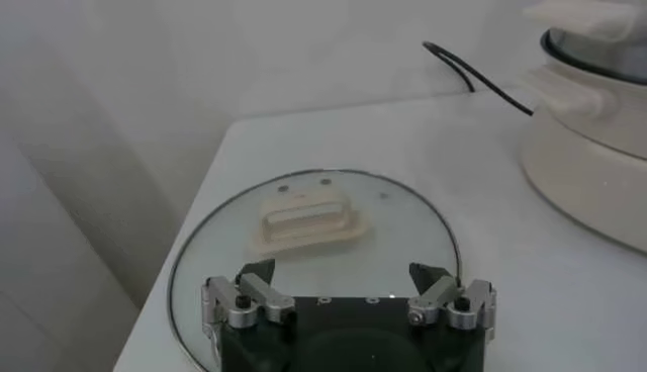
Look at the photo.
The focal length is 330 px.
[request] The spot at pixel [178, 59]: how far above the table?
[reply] About 11.7 centimeters.
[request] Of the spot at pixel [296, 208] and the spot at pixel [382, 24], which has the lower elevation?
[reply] The spot at pixel [296, 208].
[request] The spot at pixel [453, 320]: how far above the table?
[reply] About 13.6 centimeters.
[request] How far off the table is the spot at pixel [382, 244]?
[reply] About 0.0 centimeters.
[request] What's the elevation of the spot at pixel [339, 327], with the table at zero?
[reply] About 14.0 centimeters.
